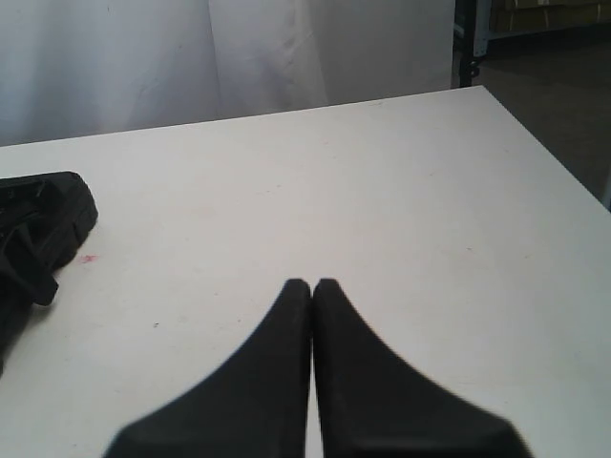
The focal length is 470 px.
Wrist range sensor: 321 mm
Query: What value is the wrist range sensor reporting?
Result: 321 mm
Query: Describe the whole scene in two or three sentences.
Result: A mostly bare, pale tabletop fills the view, with a plain light grey panel behind it. A black object, cut off by the frame, sits at the left edge, and a dark pointed shape, likely part of the gripper, rises from the bottom centre. A darker area is visible beyond the table on the right.
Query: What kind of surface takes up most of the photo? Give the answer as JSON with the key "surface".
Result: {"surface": "white tabletop"}
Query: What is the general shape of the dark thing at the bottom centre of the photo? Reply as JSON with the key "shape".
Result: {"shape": "triangular, tapering to a point at the top"}
Query: Distance of pixel (305, 255) from the lens (cm)? Reply in plain English.
Result: 40.9 cm from the camera.
